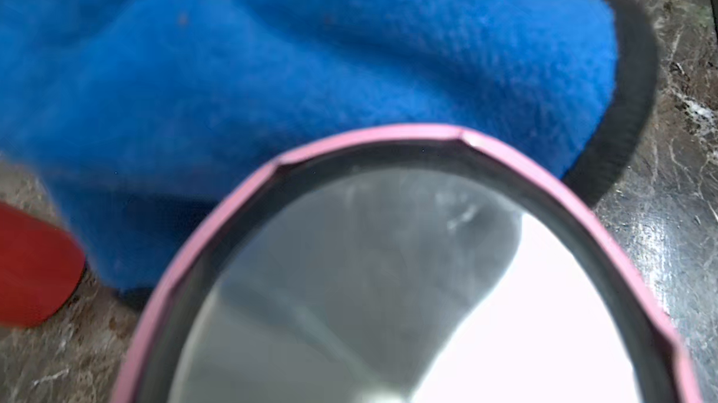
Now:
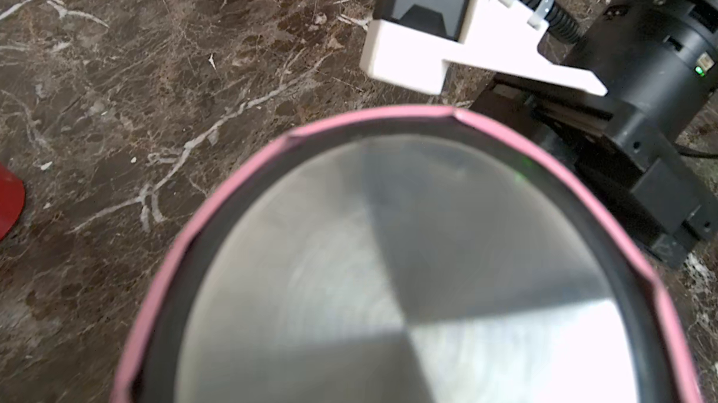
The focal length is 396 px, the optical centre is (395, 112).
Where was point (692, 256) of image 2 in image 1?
[692, 103]
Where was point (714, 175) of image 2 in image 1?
[703, 20]
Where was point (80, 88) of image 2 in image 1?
hidden
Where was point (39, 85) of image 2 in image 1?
hidden
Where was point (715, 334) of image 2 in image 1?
out of view
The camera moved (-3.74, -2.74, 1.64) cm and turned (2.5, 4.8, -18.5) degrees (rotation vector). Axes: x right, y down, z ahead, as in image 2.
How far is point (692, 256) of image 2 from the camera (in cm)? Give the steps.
In image 1: (692, 103)
Lens distortion: small, but non-square pixels can throw off triangulation
Depth by eye ≈ 30.0 cm
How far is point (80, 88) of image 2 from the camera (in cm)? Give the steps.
In image 1: hidden, so can't triangulate
Depth by eye ≈ 32.2 cm
